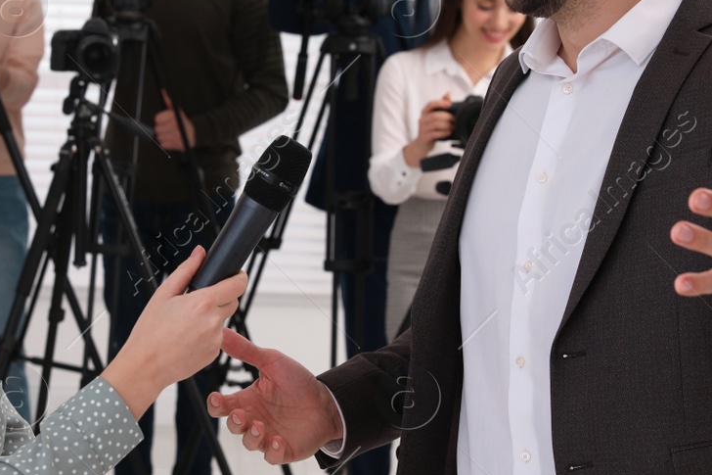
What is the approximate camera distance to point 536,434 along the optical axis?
136 centimetres

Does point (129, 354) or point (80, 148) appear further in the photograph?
point (80, 148)

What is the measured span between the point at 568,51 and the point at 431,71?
174 centimetres

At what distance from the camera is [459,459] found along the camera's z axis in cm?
147

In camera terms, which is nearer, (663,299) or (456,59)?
(663,299)

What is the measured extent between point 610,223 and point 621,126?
10cm

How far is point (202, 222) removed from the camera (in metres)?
3.18

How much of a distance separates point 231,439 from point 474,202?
10.3 feet

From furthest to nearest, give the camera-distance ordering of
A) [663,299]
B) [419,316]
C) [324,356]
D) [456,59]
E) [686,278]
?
[324,356]
[456,59]
[419,316]
[663,299]
[686,278]

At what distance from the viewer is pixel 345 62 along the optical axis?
10.2 feet

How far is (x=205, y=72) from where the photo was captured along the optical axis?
3.43 meters

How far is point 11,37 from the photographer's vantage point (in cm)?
330

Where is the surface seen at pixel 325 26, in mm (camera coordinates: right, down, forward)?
(-78, -525, 3129)

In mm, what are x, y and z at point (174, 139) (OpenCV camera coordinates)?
(-464, -251, 3181)

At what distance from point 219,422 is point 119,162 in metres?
1.18

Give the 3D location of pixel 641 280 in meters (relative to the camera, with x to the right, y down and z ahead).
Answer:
(0.27, 0.04, 1.23)

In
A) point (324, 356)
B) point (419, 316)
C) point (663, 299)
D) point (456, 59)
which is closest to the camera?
point (663, 299)

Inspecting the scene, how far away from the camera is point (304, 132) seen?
4488mm

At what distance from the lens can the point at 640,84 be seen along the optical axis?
4.23 feet

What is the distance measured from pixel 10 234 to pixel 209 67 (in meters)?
0.72

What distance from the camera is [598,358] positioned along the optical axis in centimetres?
126

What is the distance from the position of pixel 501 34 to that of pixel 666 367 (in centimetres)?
203
